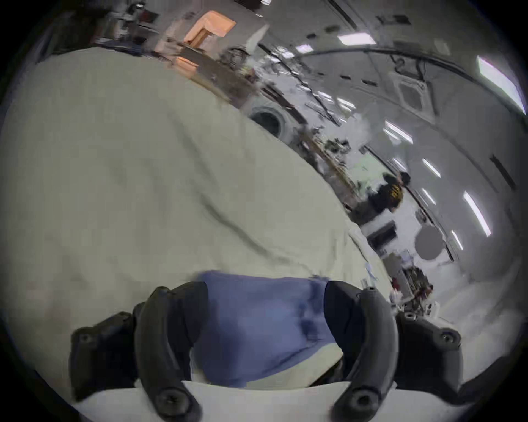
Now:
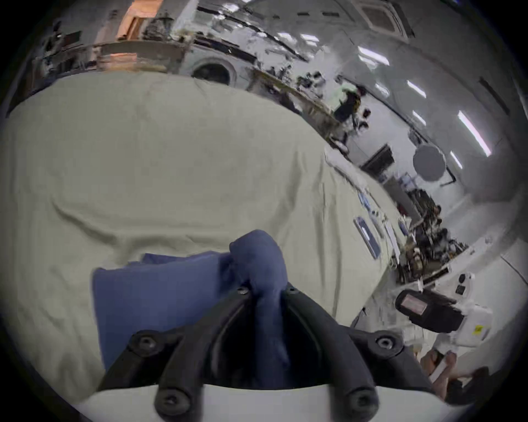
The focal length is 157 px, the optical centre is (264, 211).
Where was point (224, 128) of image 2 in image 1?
[298, 194]
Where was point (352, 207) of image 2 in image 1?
[361, 271]
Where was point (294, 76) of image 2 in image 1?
[324, 138]
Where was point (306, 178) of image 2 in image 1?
[339, 244]
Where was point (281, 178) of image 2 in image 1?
[328, 241]
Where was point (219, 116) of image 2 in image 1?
[293, 182]
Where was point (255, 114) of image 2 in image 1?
[309, 183]
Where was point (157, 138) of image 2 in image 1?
[270, 190]
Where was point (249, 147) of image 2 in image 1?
[312, 214]
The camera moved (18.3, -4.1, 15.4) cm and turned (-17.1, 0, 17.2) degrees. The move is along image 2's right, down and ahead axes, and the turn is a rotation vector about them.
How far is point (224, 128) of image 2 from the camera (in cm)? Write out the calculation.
Same point in image 1: (298, 194)
Lens distortion: too large to triangulate
Depth by eye ≈ 37.0 cm
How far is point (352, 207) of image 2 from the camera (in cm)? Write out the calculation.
Same point in image 1: (361, 271)
Lens distortion: too large to triangulate
Depth by eye ≈ 50.5 cm
